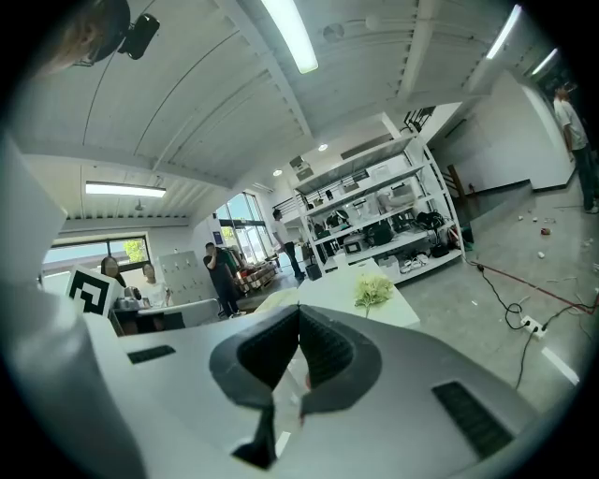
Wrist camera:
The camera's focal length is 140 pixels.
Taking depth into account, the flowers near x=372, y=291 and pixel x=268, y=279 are 11.9 feet apart.
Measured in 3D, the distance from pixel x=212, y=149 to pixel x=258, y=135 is 2.4 feet.
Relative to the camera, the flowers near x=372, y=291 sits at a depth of 1.6 feet.
